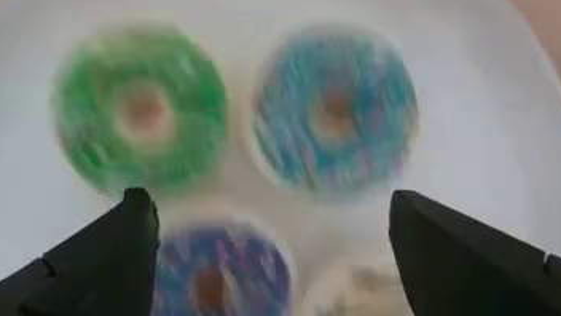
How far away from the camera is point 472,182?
0.16 m

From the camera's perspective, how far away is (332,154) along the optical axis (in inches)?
5.65

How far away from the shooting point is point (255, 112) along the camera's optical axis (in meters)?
0.14

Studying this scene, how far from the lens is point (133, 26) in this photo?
0.441 feet

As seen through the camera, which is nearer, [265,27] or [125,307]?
[125,307]

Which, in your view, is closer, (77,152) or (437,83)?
(77,152)

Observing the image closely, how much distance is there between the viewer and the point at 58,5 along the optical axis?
0.13 m

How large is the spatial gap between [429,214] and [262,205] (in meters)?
0.06

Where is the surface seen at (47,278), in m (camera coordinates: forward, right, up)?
(0.067, -0.031, -0.016)

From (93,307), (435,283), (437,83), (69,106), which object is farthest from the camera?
(437,83)

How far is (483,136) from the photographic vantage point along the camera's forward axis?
0.503ft

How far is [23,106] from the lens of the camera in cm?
13.4

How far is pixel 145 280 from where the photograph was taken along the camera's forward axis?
0.09 meters

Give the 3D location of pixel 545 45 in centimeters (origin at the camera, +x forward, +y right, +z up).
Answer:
(17.1, 8.3, 3.6)

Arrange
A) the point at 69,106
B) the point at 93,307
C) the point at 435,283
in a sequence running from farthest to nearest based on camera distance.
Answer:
the point at 69,106
the point at 435,283
the point at 93,307

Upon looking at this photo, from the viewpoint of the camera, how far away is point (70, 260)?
7.2 centimetres

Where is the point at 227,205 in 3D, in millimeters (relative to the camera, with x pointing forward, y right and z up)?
(141, -15, -13)

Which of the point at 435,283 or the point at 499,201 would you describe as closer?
the point at 435,283

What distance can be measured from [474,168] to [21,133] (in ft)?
0.42

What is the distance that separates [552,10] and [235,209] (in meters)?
0.12

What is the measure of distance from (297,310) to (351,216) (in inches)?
1.25

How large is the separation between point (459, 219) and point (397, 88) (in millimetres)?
57

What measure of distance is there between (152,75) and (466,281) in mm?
87
